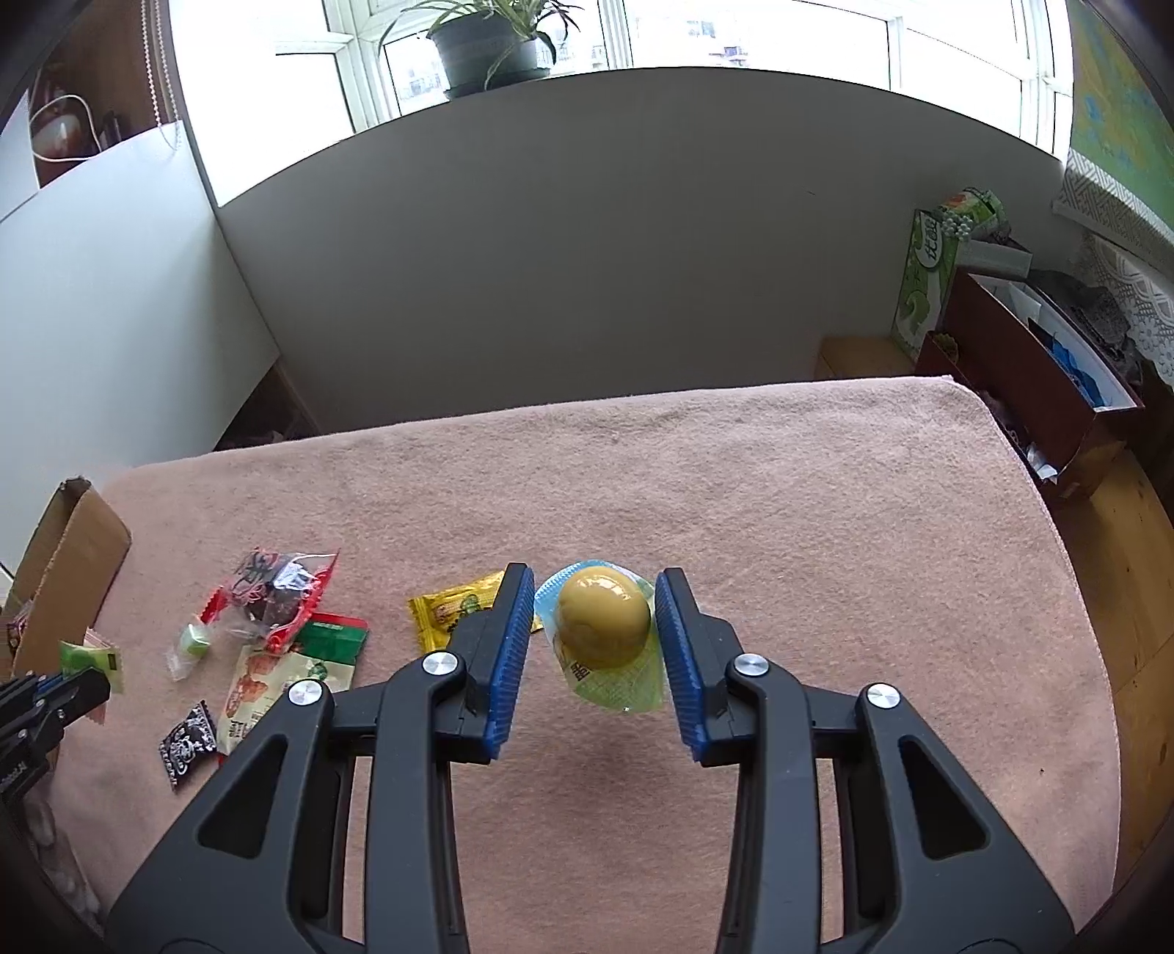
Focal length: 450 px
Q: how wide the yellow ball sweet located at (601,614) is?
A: 2.4 centimeters
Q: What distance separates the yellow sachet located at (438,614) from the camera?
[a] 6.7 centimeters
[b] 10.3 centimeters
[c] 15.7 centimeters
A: c
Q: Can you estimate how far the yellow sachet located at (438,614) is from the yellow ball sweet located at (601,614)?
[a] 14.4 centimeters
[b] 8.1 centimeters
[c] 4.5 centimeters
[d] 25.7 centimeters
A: b
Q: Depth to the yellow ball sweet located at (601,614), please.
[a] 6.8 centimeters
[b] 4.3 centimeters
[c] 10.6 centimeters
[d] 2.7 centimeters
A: c
